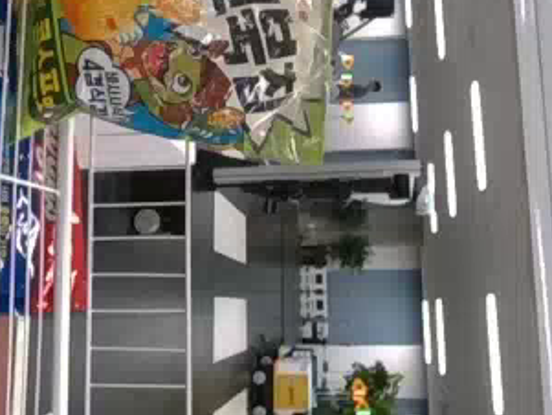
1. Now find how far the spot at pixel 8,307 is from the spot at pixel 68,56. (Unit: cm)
19.2 cm
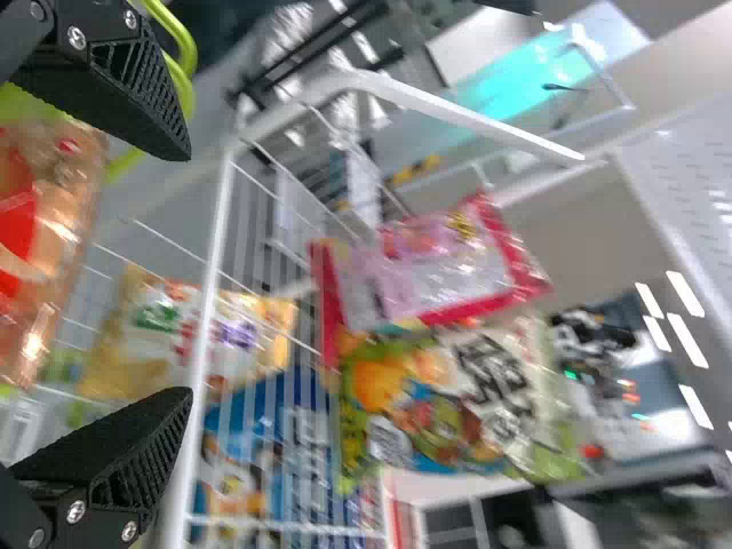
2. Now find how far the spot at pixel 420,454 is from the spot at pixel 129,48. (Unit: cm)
36.8 cm
